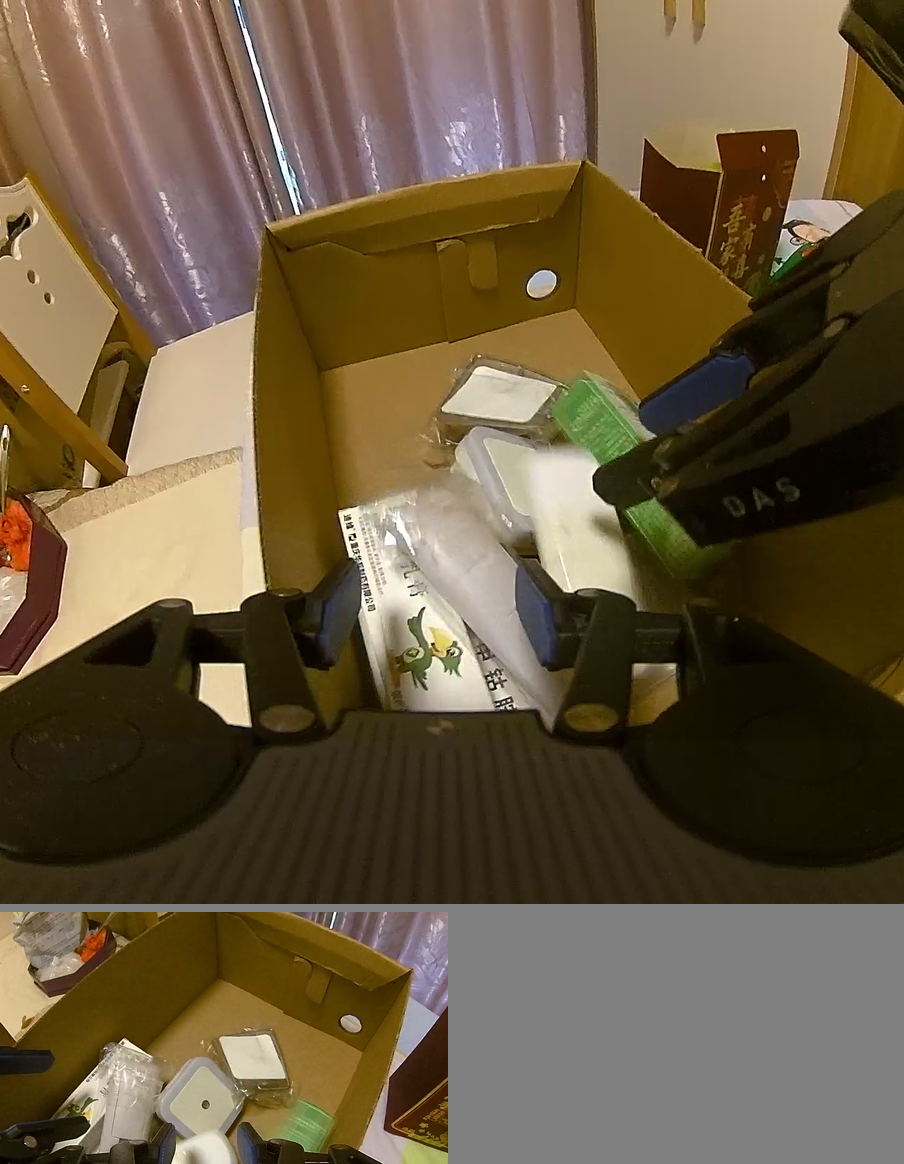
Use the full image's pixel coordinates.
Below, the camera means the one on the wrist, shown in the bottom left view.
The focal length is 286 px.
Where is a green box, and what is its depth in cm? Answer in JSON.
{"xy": [306, 1120], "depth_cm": 19.5}
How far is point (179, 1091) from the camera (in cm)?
22.2
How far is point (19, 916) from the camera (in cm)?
67.6
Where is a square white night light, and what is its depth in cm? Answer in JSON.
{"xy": [201, 1097], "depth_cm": 22.9}
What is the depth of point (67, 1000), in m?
0.19
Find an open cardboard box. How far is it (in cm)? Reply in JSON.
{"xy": [142, 994], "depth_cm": 25.8}
